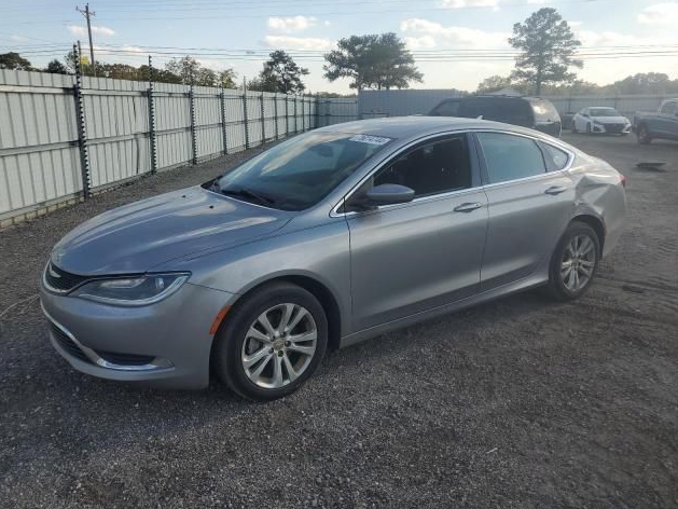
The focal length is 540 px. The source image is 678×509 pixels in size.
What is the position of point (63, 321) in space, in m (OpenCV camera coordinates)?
(-1.49, 0.36, 2.93)

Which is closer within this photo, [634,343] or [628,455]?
[628,455]

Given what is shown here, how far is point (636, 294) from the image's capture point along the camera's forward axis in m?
5.03

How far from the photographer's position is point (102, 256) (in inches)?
117

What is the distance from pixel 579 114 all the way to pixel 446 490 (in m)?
30.7

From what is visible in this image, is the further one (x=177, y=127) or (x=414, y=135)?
(x=177, y=127)

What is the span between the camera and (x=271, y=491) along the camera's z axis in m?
2.49

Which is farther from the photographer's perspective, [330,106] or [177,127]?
[330,106]

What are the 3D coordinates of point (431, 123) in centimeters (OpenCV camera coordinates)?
(70, -99, 411)

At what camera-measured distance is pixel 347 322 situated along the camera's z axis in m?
3.39

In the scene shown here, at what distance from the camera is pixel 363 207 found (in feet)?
11.1

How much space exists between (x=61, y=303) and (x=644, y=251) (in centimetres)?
624

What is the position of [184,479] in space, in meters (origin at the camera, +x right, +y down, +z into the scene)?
(-0.72, 1.05, 2.55)

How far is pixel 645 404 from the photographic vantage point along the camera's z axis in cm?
323

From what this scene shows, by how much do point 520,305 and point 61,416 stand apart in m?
3.62

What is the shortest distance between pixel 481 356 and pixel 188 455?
6.86ft

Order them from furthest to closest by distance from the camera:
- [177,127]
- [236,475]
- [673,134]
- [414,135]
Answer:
[673,134]
[177,127]
[414,135]
[236,475]

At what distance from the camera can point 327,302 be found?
10.9ft

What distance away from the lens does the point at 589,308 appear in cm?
469

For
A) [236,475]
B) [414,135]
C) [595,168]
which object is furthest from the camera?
[595,168]

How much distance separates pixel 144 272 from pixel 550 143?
3.57 m

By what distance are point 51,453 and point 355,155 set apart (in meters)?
2.47

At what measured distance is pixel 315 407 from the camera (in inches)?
125
